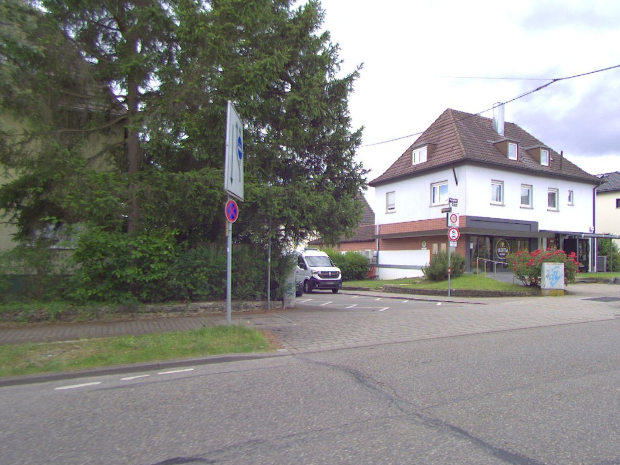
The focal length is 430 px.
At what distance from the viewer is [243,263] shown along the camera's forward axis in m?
11.4

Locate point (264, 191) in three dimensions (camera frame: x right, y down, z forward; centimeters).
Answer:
(-115, -100, 1118)

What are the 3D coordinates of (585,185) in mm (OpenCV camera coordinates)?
(19778, -3242, 29799)

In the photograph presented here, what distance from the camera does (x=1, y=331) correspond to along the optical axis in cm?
802

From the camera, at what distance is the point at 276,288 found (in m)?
12.1

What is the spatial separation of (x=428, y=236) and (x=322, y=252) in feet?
23.3

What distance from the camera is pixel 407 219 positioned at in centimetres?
2943

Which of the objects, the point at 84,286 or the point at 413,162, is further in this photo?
the point at 413,162

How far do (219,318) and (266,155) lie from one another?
4275mm

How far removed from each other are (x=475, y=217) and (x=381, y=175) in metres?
9.06

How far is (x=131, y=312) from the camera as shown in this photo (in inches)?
381

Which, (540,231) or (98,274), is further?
(540,231)

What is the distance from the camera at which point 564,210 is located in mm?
28669

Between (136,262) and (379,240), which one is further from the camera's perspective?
(379,240)

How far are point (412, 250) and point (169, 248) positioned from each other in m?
21.3

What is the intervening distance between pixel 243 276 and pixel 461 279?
12313mm

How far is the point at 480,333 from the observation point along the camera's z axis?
8154 millimetres

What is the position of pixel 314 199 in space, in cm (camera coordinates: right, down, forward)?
(12, -80, 1093)

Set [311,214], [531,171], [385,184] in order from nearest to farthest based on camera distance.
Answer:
[311,214] < [531,171] < [385,184]

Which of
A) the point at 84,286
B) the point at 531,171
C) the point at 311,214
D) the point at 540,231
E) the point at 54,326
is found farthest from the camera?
the point at 531,171

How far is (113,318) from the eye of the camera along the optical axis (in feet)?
30.8

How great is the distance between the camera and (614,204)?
35.3 m

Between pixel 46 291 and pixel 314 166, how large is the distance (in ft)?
27.3
